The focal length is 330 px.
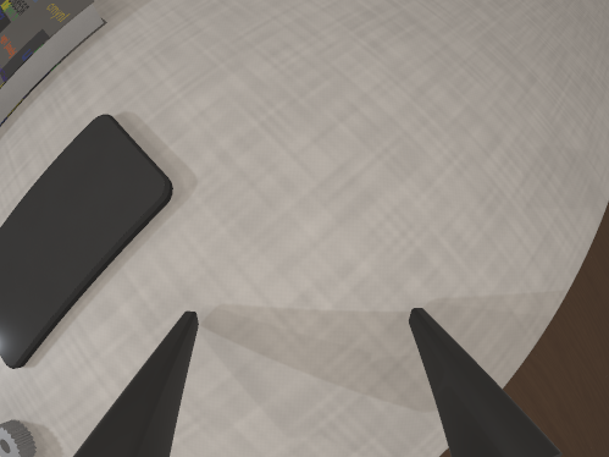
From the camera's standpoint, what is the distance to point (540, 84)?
0.586 ft

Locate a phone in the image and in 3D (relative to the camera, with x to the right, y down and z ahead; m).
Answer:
(65, 236), at (-0.117, 0.005, 0.130)

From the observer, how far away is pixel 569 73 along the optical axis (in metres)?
0.186

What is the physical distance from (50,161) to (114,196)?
6.1 cm

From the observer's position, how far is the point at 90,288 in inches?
5.29

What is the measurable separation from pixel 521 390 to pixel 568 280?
1035mm

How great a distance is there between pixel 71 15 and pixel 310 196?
0.199m

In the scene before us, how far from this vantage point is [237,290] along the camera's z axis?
0.140m

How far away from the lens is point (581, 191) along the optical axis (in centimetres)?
16.3

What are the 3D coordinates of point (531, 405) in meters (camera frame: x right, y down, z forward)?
(0.798, 0.610, 0.829)

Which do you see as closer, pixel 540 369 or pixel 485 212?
pixel 485 212

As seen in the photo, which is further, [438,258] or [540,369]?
[540,369]

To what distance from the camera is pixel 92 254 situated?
5.11 inches

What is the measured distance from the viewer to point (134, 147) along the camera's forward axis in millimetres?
142

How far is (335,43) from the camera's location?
0.559ft

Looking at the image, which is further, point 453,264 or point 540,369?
point 540,369

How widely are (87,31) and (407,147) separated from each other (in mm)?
223

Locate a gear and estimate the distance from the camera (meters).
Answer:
[16, 441], 0.099 meters

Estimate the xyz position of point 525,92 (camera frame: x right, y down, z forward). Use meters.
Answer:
(0.154, -0.090, 0.175)
